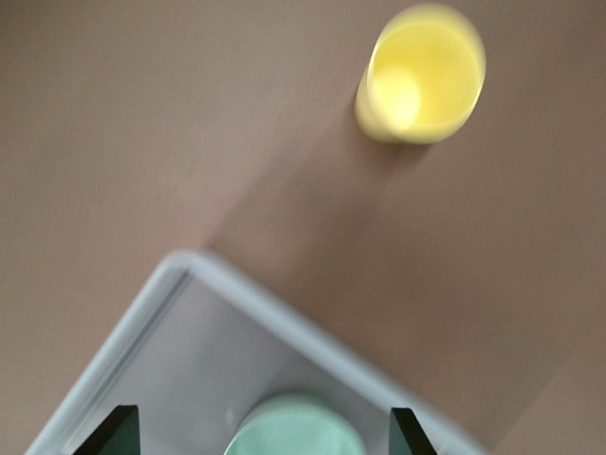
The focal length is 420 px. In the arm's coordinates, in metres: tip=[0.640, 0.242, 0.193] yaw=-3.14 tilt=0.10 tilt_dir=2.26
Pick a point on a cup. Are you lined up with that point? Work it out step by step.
Cup: pixel (422, 84)
Spot straight below the gripper: (265, 289)
Gap right in the picture ~ 0.127 m
Gap up in the picture ~ 0.163 m
Picture right, in the arm's axes = (cos(yaw), sin(yaw)) = (cos(-3.14), sin(-3.14)) = (-1.000, -0.002)
Picture up, in the arm's axes = (-sin(yaw), cos(yaw)) = (0.002, -1.000)
Move = gap right * picture right + gap up * picture up = 0.127 * (-1.000, -0.002) + 0.163 * (0.002, -1.000) = (-0.127, -0.163) m
Target = tip + move = (0.640, 0.242) + (-0.127, -0.163) = (0.513, 0.079) m
Length of the move = sqrt((-0.127)**2 + (-0.163)**2) = 0.207 m
Lined up (within 0.02 m)? 0.207 >= 0.02, so no
